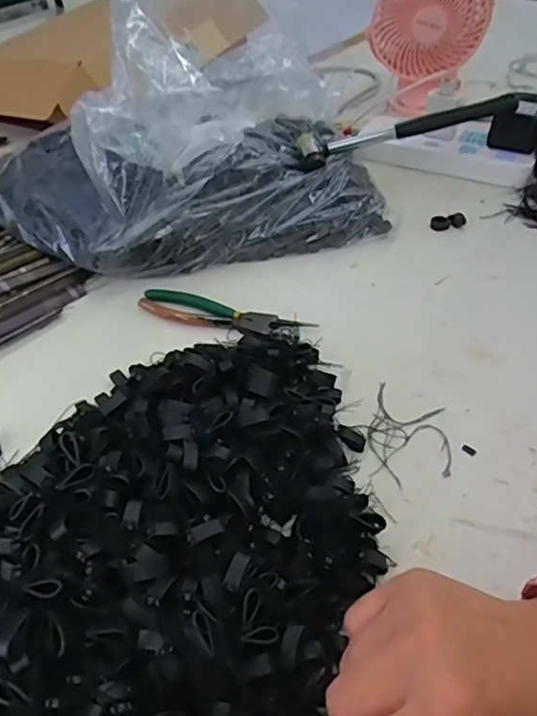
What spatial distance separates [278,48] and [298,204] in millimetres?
212

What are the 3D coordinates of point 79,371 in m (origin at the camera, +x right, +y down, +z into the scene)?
(-0.162, 0.011, 0.483)

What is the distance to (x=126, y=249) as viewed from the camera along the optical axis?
1.768ft

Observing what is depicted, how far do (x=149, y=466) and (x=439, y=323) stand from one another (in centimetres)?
29.1

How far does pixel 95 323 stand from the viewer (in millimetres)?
530

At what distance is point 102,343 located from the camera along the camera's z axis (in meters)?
0.507

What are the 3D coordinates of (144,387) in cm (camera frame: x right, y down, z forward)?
(-8.8, 2.1, 40.5)

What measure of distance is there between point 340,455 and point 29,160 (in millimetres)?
514

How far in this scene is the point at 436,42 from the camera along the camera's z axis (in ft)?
2.383

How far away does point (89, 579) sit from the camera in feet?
1.000

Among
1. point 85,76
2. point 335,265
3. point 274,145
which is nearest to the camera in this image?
point 335,265

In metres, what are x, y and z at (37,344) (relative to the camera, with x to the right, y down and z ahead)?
(-0.209, -0.012, 0.510)

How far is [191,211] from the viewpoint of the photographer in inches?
21.99

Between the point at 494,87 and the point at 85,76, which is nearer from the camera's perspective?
the point at 85,76

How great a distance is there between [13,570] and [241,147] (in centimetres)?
46.9

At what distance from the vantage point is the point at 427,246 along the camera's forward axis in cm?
58.7

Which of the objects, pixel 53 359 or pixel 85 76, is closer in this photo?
pixel 53 359

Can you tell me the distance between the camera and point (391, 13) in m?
0.729

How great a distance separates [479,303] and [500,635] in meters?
0.334

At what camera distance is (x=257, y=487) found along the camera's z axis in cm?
37.4

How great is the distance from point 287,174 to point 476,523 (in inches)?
16.30

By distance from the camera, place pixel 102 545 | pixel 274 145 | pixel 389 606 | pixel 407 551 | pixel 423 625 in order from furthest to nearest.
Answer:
pixel 274 145 → pixel 407 551 → pixel 102 545 → pixel 389 606 → pixel 423 625

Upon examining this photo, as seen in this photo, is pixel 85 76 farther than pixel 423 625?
Yes
